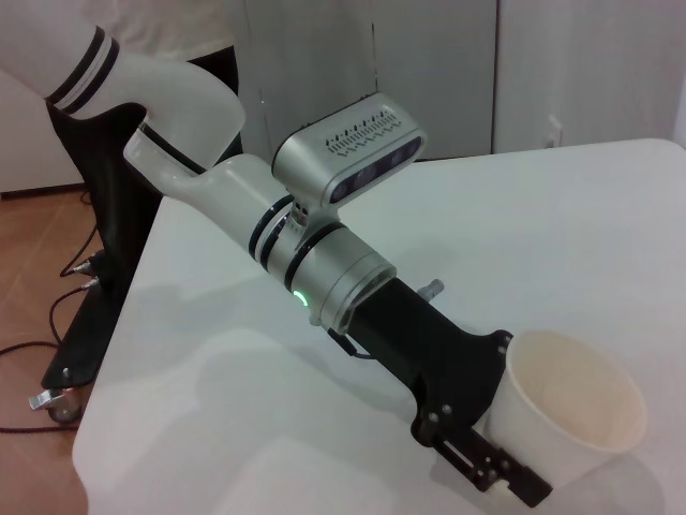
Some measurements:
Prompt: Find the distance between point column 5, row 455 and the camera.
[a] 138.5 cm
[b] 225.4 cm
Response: [a] 138.5 cm

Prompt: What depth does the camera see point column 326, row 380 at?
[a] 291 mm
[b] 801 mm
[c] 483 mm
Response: [c] 483 mm

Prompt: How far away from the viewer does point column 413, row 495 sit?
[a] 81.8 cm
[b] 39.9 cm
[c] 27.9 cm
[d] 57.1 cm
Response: [b] 39.9 cm

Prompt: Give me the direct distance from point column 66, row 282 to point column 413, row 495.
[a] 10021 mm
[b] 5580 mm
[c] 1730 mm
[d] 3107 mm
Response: [c] 1730 mm

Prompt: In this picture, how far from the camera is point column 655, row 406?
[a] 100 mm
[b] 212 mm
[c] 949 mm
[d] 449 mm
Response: [d] 449 mm

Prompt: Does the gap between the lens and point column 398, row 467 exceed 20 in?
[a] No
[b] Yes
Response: [a] No

